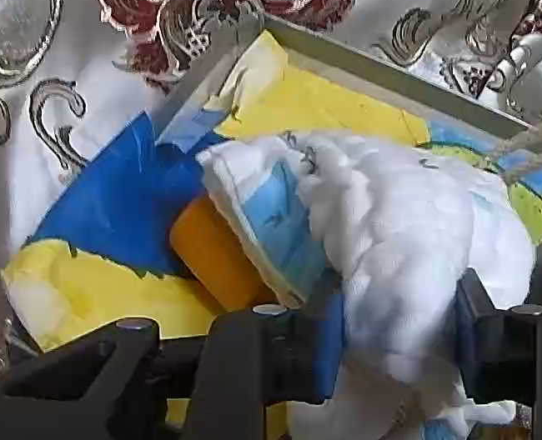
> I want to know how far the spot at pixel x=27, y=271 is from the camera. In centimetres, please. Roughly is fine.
17 cm
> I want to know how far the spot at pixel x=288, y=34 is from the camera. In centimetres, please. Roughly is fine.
35 cm
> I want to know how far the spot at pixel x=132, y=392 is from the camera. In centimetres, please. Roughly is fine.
9 cm
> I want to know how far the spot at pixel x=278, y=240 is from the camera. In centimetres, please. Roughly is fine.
19 cm
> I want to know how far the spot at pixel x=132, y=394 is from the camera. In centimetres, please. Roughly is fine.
9 cm
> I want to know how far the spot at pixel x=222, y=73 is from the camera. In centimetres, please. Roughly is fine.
31 cm
